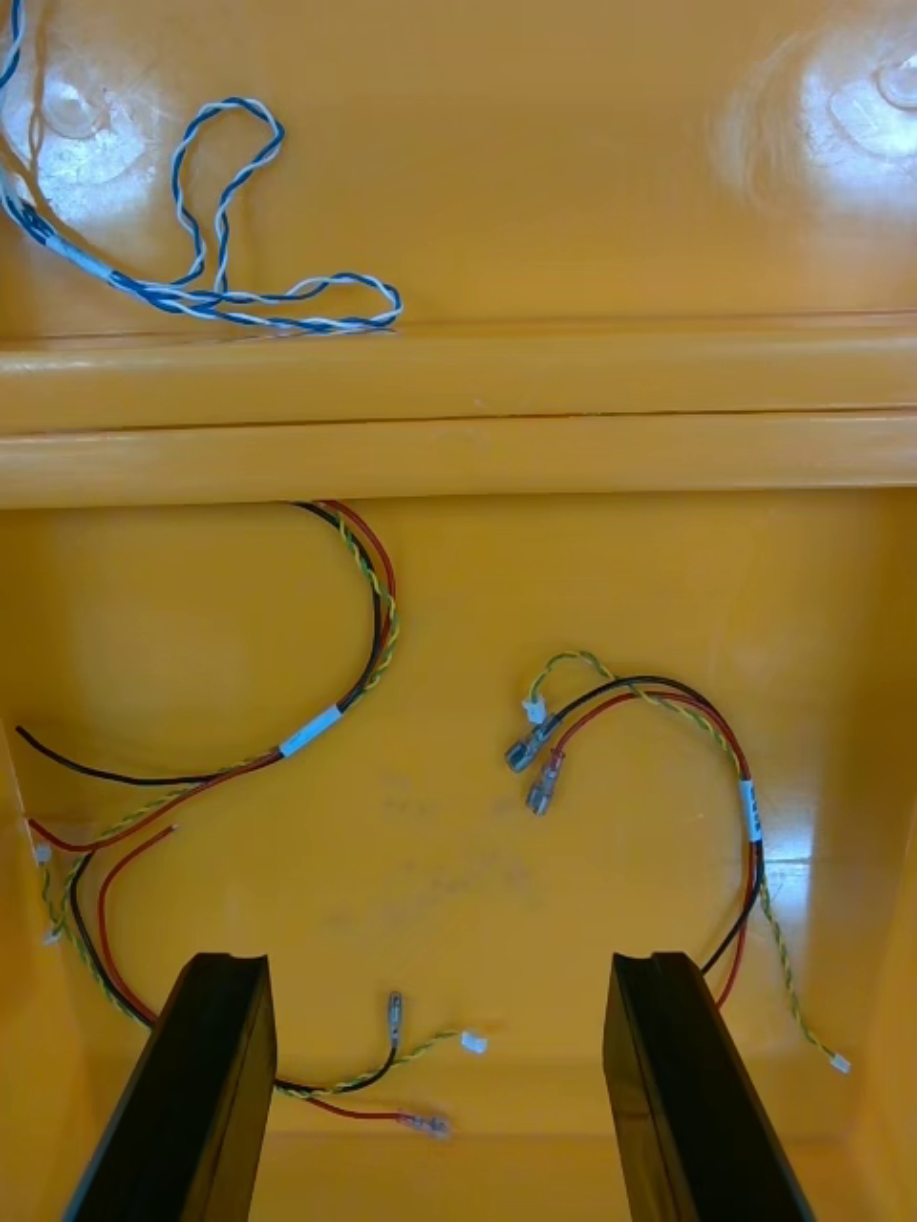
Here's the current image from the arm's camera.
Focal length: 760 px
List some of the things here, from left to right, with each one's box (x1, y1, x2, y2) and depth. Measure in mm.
blue white twisted wire: [0, 0, 403, 334], 193 mm
yellow plastic bin: [0, 0, 917, 1222], 145 mm

